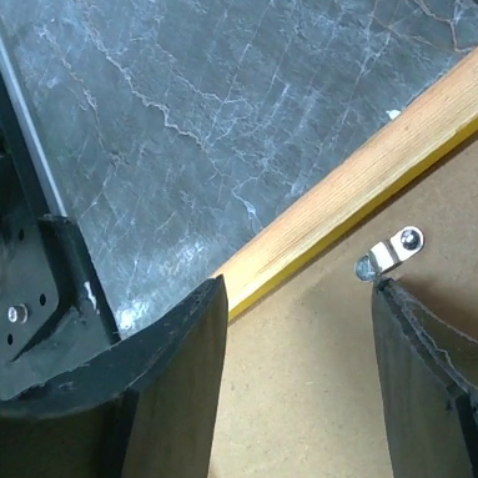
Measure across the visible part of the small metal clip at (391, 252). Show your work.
True size ≈ 2.3 cm
Edges: (356, 273), (422, 234)
Size in pixels = √((422 − 356)² + (273 − 234)²) = 77 px
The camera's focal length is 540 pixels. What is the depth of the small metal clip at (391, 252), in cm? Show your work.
Depth = focal length × true size ÷ size in pixels = 540 × 2.3 ÷ 77 = 16.1 cm
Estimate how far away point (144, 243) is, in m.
0.24
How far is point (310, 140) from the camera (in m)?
0.18
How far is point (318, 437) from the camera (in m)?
0.17
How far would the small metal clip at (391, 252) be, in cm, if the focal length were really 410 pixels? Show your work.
Depth = focal length × true size ÷ size in pixels = 410 × 2.3 ÷ 77 = 12.2 cm
